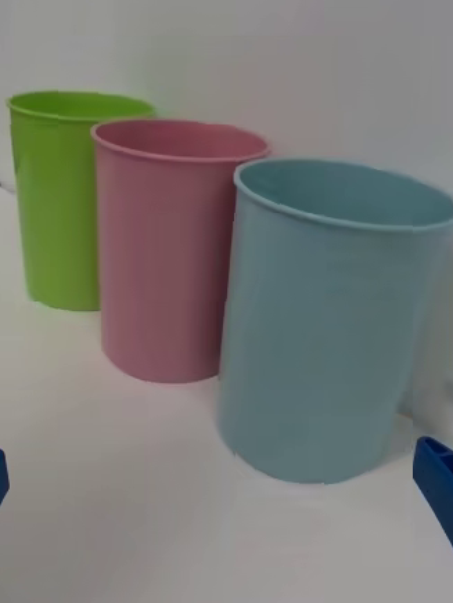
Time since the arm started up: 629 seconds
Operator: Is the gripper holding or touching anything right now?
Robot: No, the gripper doesn't appear to be holding or touching anything.
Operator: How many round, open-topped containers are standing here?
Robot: There are three containers.
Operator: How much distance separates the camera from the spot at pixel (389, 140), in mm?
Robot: 464
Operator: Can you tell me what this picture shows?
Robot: Green, pink and light blue bins stand in a row on a white surface beside a pale wall, with dark blue gripper fingers at the edges of the view.
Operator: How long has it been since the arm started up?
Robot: 629 seconds
